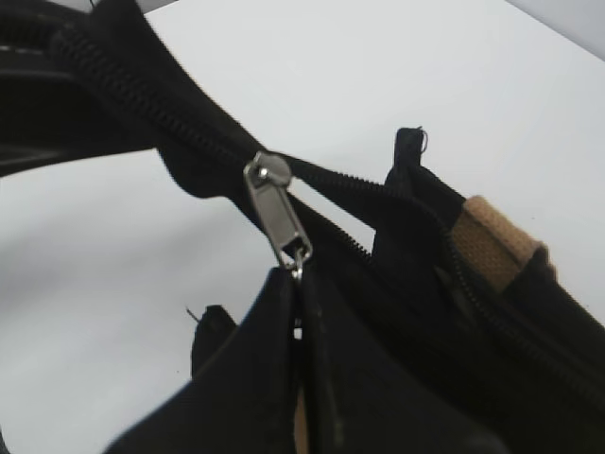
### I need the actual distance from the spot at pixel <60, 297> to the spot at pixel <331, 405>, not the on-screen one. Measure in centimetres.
32.6

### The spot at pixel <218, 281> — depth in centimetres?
33.0

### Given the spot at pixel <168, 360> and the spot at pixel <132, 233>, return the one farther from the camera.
spot at pixel <132, 233>

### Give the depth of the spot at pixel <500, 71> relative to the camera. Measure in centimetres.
43.1

